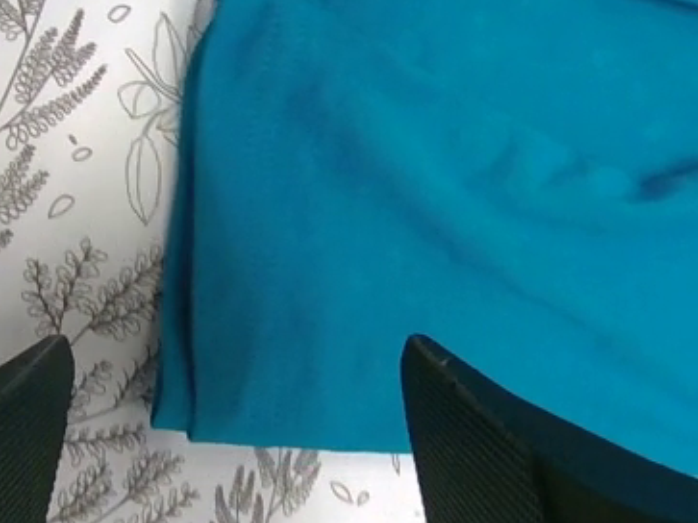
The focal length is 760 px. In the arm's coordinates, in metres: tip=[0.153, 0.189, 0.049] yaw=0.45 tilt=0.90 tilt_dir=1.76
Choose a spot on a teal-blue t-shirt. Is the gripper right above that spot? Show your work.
Teal-blue t-shirt: pixel (491, 170)
Where the gripper would land: (191, 332)
Gap right in the image: about 0.084 m
Gap up in the image: about 0.041 m
Image right, in the arm's axes = (cos(yaw), sin(yaw)) = (cos(0.45), sin(0.45)) = (0.900, 0.435)
Image up, in the arm's axes = (-sin(yaw), cos(yaw)) = (-0.435, 0.900)
Move = gap right * image right + gap up * image up = 0.084 * (0.900, 0.435) + 0.041 * (-0.435, 0.900) = (0.058, 0.073) m
Target = tip + move = (0.153, 0.189) + (0.058, 0.073) = (0.211, 0.262) m
Distance to move = sqrt(0.058^2 + 0.073^2) = 0.093 m
Lined up (within 0.02 m)? 0.093 >= 0.02, so no
